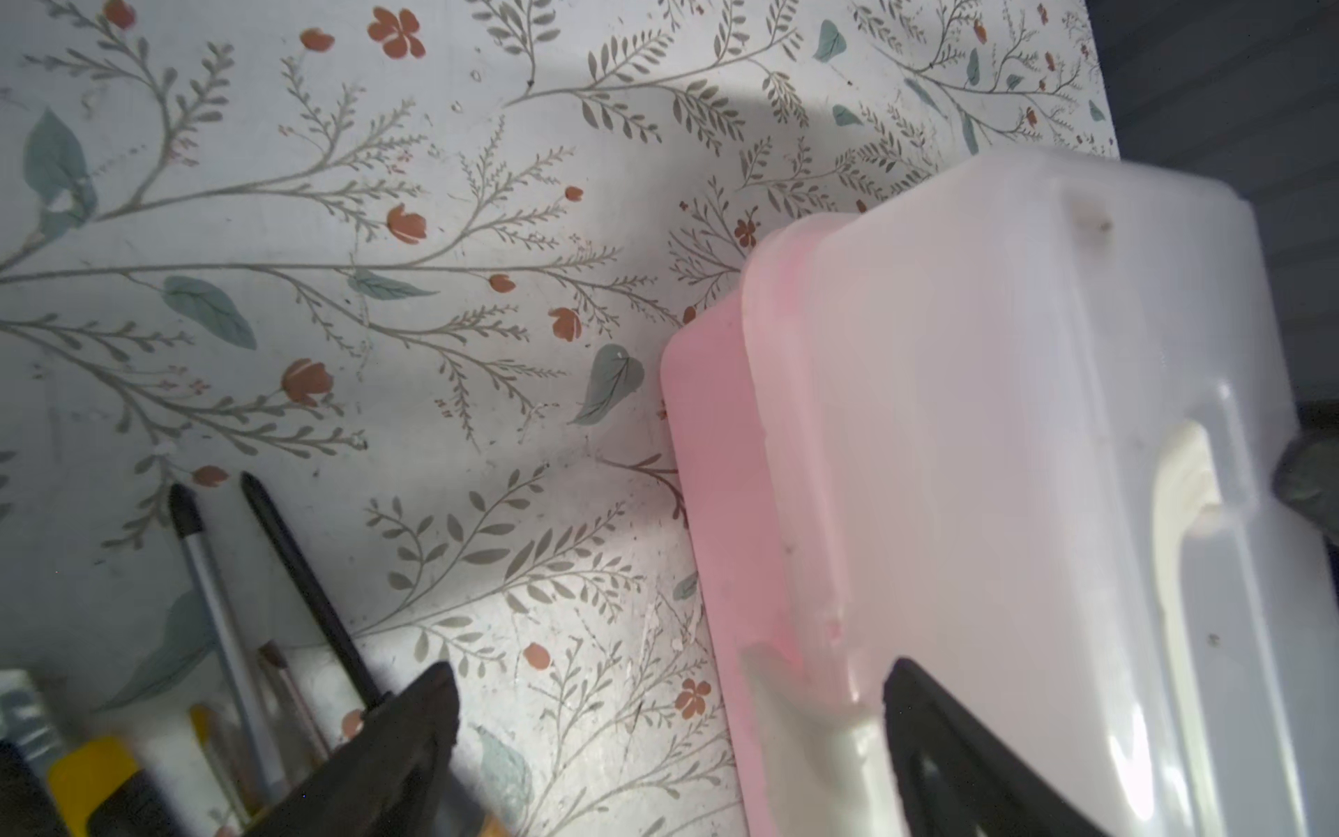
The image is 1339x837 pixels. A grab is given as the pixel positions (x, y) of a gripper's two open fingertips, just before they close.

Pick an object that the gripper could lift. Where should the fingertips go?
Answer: [[235, 659], [395, 553]]

